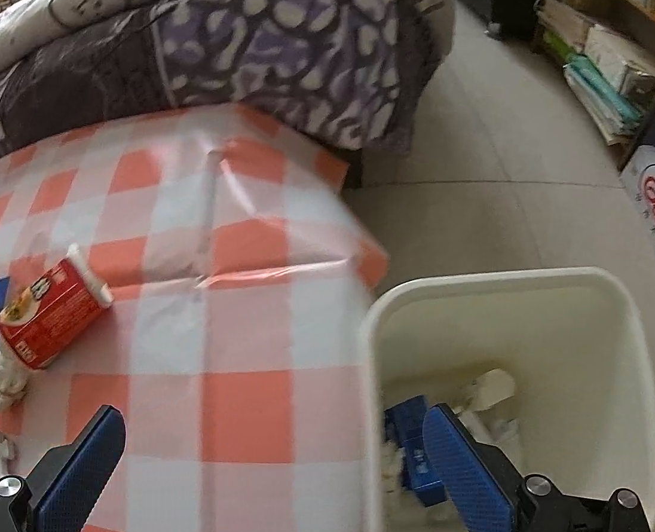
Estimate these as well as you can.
pixel column 367, row 11 z-depth: 340 mm
depth reading for pixel column 148, row 228: 279 mm
pixel column 63, row 188 depth estimate: 318 mm
